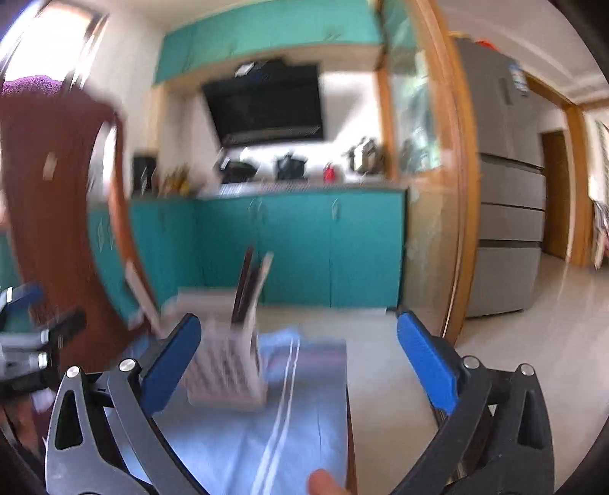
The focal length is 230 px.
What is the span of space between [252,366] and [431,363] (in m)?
0.265

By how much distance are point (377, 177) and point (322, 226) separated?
0.689 meters

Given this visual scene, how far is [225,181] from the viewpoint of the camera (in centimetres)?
153.2

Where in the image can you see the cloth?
[235,450]

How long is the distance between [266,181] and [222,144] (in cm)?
49.8

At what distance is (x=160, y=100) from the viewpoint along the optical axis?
1.345 metres

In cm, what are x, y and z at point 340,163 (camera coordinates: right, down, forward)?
(30.0, -64.1, 170.5)

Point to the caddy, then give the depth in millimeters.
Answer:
[228,366], 272 millimeters

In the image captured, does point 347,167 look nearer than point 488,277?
No

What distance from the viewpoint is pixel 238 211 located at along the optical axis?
1.361 m

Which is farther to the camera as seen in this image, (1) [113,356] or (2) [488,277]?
(2) [488,277]

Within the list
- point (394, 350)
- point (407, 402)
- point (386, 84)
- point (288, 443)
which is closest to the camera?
point (288, 443)

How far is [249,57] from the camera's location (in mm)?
1244

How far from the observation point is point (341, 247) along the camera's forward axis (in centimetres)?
132.1

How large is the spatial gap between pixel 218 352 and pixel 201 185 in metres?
1.905

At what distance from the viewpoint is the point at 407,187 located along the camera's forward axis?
1.189 meters

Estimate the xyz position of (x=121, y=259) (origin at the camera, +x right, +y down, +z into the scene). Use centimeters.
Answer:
(-37.2, 2.5, 38.0)

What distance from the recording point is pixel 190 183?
184.9cm

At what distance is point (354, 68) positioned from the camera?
1451 mm
